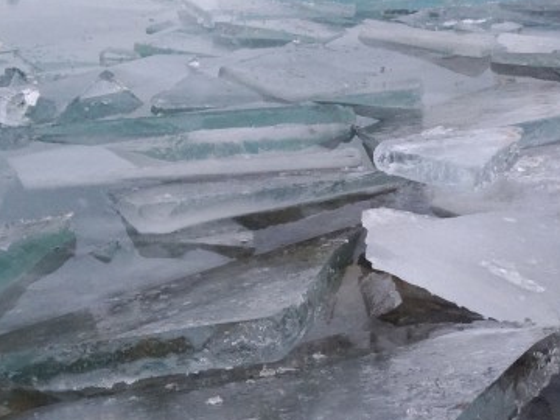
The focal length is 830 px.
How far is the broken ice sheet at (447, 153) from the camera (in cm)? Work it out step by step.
Opposite edges: (373, 156), (517, 156)
True span: about 32.7 cm
Span in pixels = 517 - 373 = 144 px
Depth = focal length * true span / span in pixels = 830 * 32.7 / 144 = 188.5 cm
